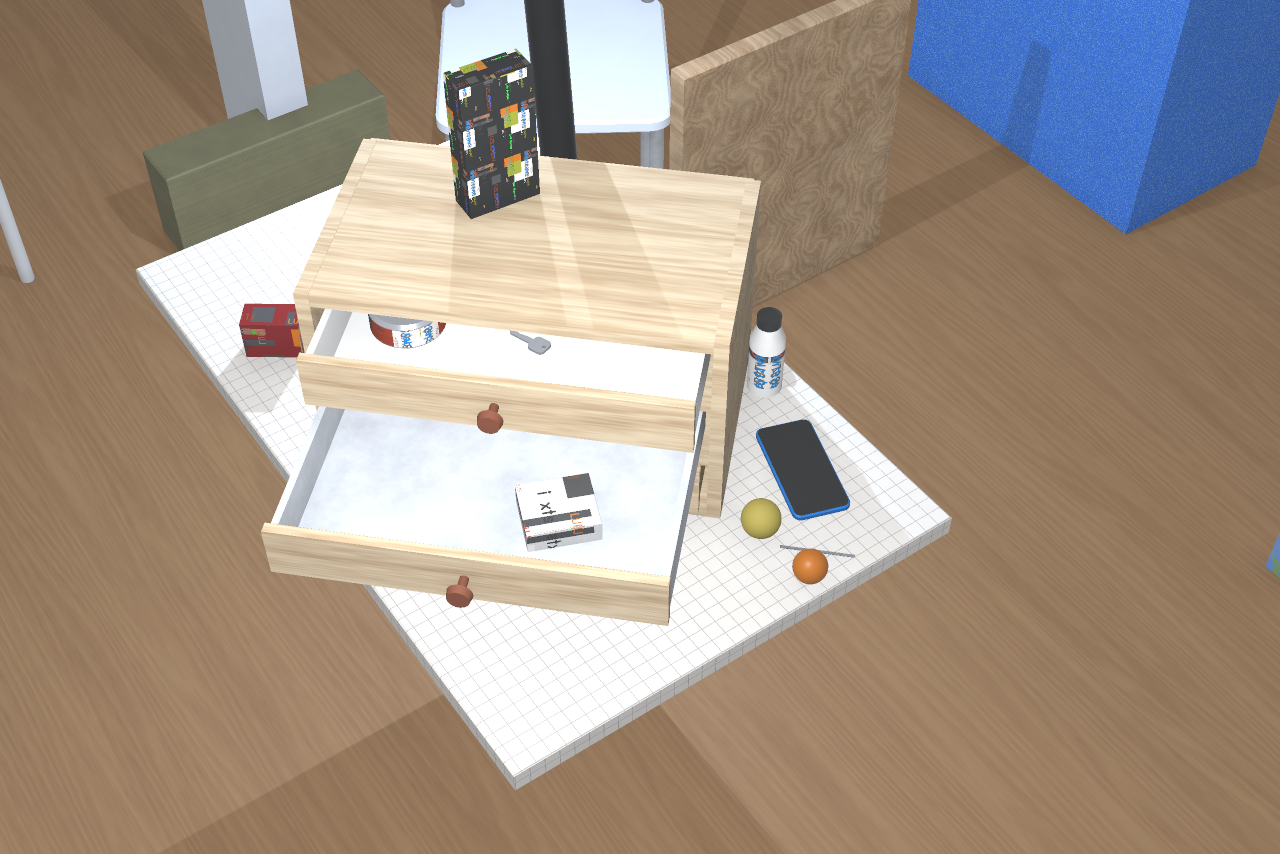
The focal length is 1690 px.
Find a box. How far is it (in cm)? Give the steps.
Location: (492, 132)
Edge pixels: (449, 138), (536, 129)
Size in pixels = sqrt((536 - 449)^2 + (138 - 129)^2) = 87 px
Actual size: about 9.6 cm
Distance from the camera = focal length * actual size / size in pixels = 1690 * 9.6 / 87 = 186.5 cm
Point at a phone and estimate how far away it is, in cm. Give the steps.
Location: (802, 470)
Edge pixels: (777, 482), (827, 457)
Size in pixels = sqrt((827 - 777)^2 + (482 - 457)^2) = 56 px
Actual size: about 6.9 cm
Distance from the camera = focal length * actual size / size in pixels = 1690 * 6.9 / 56 = 208.2 cm
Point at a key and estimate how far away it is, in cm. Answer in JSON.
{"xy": [534, 343], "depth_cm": 185.6}
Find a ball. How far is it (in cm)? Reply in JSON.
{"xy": [810, 566], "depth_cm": 185.0}
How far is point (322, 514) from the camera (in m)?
1.808
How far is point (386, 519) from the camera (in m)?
1.803
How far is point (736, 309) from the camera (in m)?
1.775
